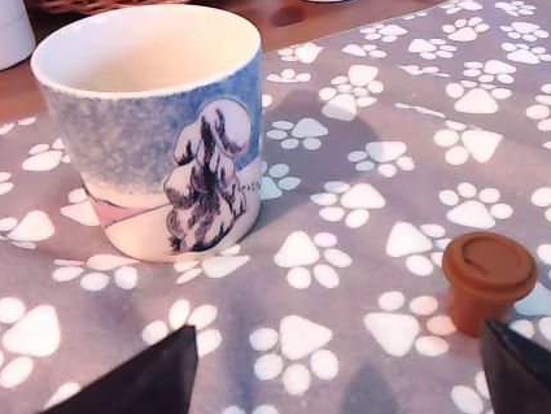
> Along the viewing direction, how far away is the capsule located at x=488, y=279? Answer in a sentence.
The image puts the capsule located at x=488, y=279 at a depth of 7.2 inches.
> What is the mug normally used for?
It is used for drinking beverages such as coffee or tea.
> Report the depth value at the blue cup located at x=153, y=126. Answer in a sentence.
Along the camera's viewing axis, the blue cup located at x=153, y=126 is 7.5 inches out.
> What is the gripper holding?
Nothing
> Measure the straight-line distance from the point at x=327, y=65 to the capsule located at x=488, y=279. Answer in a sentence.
Measured point to point, the point at x=327, y=65 and the capsule located at x=488, y=279 are 8.5 inches apart.
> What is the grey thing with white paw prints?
It is a cloth covering the table.
